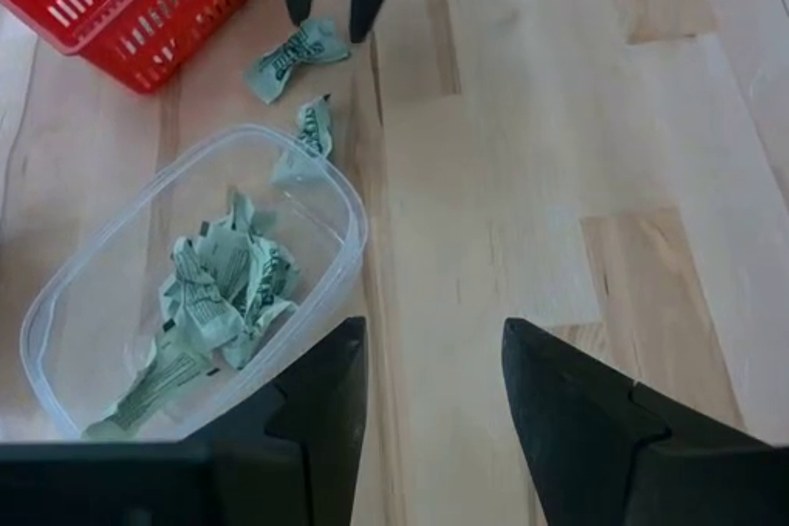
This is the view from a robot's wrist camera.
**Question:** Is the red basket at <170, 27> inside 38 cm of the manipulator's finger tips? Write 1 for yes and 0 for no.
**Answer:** 1

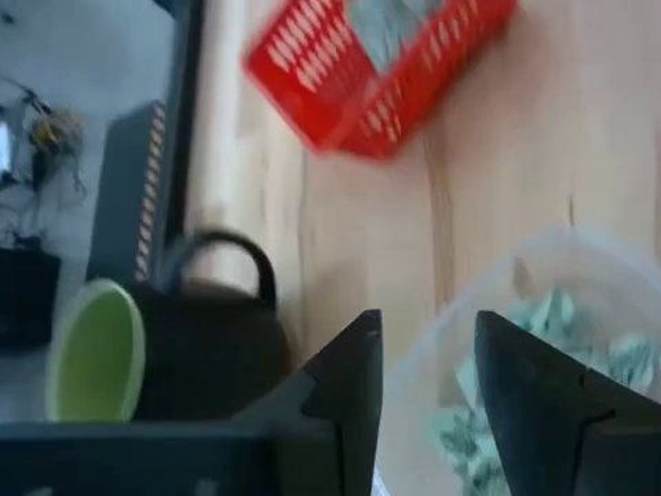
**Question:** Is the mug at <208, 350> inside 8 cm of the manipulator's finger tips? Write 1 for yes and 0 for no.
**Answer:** 0

